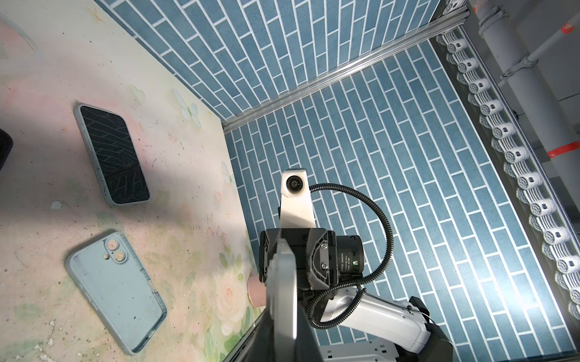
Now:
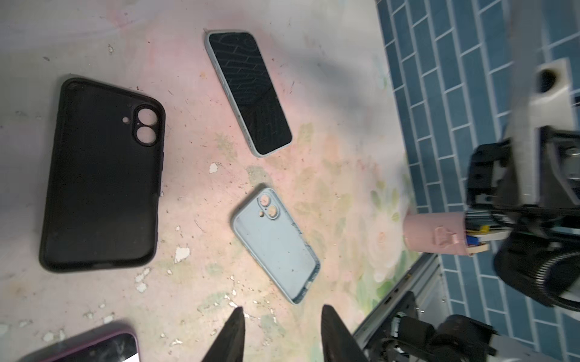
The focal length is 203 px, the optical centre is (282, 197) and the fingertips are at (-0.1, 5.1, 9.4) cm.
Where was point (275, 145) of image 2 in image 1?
[132, 200]
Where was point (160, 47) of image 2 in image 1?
[22, 96]
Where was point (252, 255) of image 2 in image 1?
[86, 297]
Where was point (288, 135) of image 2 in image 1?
[146, 195]
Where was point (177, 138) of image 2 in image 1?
[17, 170]
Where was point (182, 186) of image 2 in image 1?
[7, 215]
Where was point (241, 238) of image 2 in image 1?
[76, 277]
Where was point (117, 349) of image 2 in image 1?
out of view
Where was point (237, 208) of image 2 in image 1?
[78, 247]
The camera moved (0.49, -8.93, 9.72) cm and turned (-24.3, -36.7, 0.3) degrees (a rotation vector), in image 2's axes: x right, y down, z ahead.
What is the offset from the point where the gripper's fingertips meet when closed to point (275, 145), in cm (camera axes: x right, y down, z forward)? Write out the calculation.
In image 1: (132, 200)
Lens distortion: small, but non-square pixels can throw off triangulation
Depth by eye ≈ 28.6 cm
Right of the camera ≈ -0.9 cm
Down from the camera ≈ -6.8 cm
From the fingertips = (right, down, depth) - fingertips = (-0.9, -6.8, 28.6) - (-0.1, 5.1, 9.4) = (-0.8, -11.9, 19.2) cm
Is that point where the fingertips would close? no
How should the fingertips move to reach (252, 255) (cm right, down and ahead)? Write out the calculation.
In image 1: (86, 297)
Lens distortion: small
Corrected for the turn = (86, 297) rotated by (24.3, 36.7, -0.3) degrees = (264, 189)
Parallax in y = 189 - 255 = -66 px
Pixels from centre = 189 - 197 = -8 px
Depth = (focal length · move down - pixels from centre · move ahead) / parallax = (203 · (-8.93) - (-8) · 9.72) / (-66) = (-1812.79 - (-77.76)) / (-66) = -1735.03 / (-66) = 26.3 cm
Right of the camera ≈ -3.8 cm
Down from the camera ≈ 6.9 cm
From the fingertips = (right, down, depth) - fingertips = (-3.8, 6.9, 26.3) - (-0.1, 5.1, 9.4) = (-3.7, 1.8, 16.9) cm
Is that point where the fingertips would close? no
